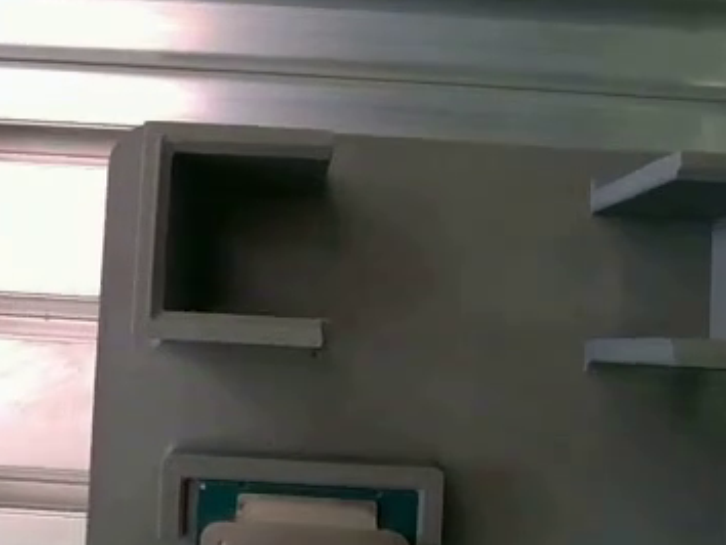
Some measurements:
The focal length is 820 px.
sensor-to-point at (279, 414) distance = 17.8cm
the point at (105, 529) camera depth = 17.2cm
the point at (374, 183) range from camera = 18.5cm
the point at (126, 466) camera depth = 17.4cm
camera range to the point at (42, 378) = 18.1cm
